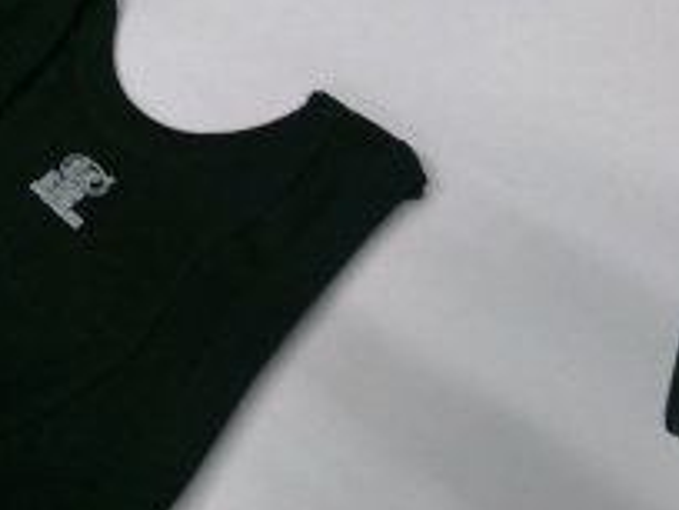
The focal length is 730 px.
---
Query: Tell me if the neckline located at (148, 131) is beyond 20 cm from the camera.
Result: Yes.
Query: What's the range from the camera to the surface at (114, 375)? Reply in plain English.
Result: The depth is 21.7 cm.
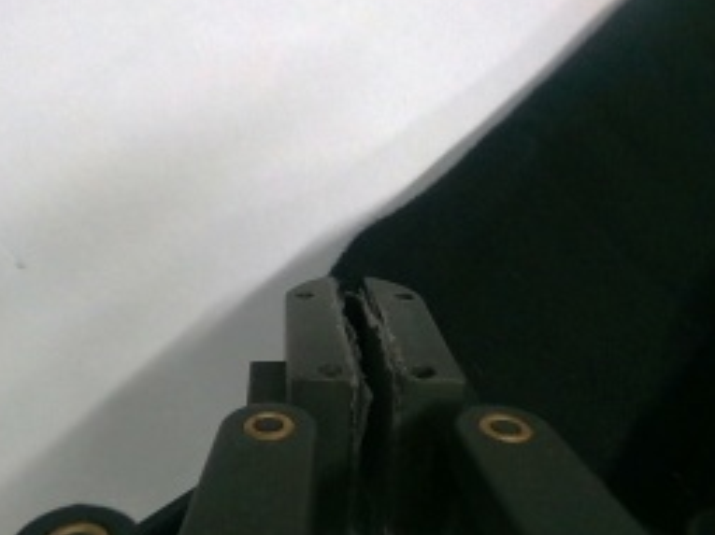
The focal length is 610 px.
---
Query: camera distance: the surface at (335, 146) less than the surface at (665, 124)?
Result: Yes.
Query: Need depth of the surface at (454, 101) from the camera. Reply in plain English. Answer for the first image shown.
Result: Approximately 25.5 cm.
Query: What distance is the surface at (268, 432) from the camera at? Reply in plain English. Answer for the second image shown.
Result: 6.9 cm, roughly.
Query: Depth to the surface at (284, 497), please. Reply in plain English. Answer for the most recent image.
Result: Close to 5.9 cm.
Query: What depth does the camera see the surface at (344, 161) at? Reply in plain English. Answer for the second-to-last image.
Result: Its depth is about 24.4 cm.
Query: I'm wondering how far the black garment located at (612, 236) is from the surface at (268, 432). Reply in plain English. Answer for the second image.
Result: Looks like 11.7 cm.
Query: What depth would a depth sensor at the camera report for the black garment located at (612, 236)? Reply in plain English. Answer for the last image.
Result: The black garment located at (612, 236) sits about 15.7 cm away.
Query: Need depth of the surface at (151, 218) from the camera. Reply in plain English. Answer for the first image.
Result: 24.2 cm or so.
